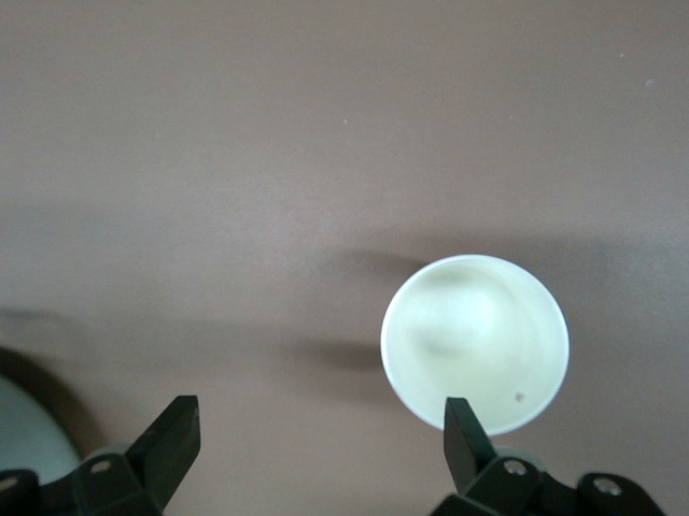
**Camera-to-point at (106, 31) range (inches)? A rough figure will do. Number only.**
11

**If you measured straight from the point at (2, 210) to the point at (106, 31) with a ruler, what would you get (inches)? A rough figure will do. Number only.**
6

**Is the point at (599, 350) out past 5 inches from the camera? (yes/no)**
Yes

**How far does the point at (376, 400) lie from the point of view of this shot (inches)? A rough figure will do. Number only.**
10

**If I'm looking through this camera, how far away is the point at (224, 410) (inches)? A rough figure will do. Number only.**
11

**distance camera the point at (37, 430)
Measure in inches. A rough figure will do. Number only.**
10

